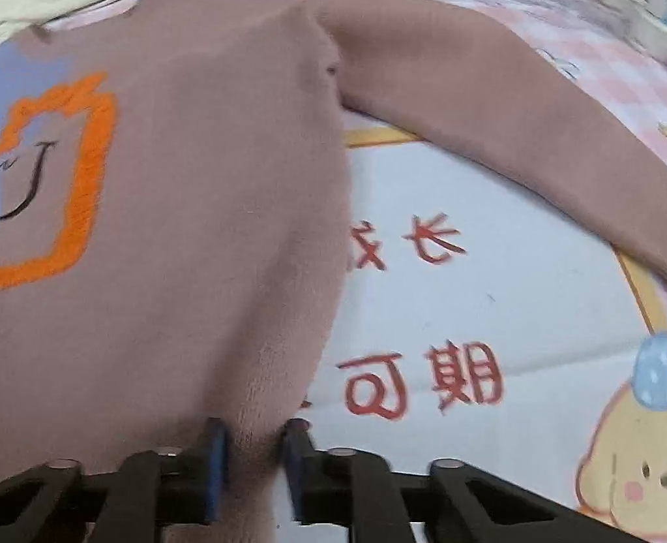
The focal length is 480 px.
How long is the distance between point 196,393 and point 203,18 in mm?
287

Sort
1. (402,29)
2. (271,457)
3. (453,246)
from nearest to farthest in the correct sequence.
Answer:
(271,457) < (453,246) < (402,29)

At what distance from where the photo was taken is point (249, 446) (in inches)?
5.34

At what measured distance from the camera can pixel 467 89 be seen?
0.251 metres

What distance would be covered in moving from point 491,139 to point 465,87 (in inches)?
1.43

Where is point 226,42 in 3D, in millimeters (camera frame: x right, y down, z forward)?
(-63, -148, 282)

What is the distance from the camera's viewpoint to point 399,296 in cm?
19.8

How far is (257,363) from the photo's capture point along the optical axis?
0.504ft

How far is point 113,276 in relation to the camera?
0.196 metres

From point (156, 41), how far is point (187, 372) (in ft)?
0.859

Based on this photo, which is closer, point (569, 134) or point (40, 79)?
point (569, 134)

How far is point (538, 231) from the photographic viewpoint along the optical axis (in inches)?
8.55

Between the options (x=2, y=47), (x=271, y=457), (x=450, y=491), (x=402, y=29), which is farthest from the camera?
(x=2, y=47)

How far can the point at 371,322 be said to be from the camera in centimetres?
19.1

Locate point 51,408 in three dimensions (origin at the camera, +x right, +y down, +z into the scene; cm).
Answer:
(-10.2, 5.0, 15.2)

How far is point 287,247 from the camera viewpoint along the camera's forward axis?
0.189 meters

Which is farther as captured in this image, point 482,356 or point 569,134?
point 569,134

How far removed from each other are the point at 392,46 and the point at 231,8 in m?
0.142

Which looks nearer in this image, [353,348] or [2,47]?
[353,348]

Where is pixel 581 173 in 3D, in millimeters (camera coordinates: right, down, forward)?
(130, -52, 226)

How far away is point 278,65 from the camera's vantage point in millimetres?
260

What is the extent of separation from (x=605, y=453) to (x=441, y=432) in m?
0.070

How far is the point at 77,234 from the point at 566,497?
24.0 cm
